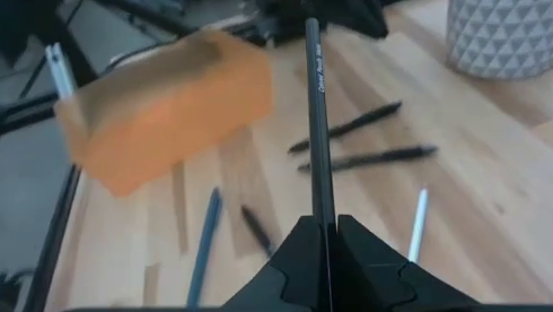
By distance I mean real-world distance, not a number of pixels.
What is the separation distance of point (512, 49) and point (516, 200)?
186 millimetres

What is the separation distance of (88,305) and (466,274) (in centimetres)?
32.8

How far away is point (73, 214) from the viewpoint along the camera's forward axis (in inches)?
17.24

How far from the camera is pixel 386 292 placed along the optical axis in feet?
0.201

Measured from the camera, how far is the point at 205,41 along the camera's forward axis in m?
0.583

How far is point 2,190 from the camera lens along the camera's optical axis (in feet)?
7.269

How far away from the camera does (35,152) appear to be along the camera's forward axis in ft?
8.100

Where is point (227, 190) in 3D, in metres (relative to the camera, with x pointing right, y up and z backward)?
(-0.053, -0.038, -0.401)

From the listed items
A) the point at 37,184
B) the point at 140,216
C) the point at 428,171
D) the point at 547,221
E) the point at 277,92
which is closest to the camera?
the point at 547,221

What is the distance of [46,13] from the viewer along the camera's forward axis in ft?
1.786

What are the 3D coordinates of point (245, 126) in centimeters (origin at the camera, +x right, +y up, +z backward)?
(-4.0, 3.9, -48.2)

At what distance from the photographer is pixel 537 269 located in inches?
10.10

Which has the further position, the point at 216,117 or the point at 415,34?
the point at 415,34

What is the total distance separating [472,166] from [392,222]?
9.9 centimetres

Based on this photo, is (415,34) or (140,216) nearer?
(140,216)

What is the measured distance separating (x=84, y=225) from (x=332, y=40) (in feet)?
1.464

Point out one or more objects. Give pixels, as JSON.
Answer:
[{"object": "translucent orange bin", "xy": [164, 103]}, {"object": "slim black pen", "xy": [316, 119]}]

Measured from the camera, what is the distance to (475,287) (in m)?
0.259
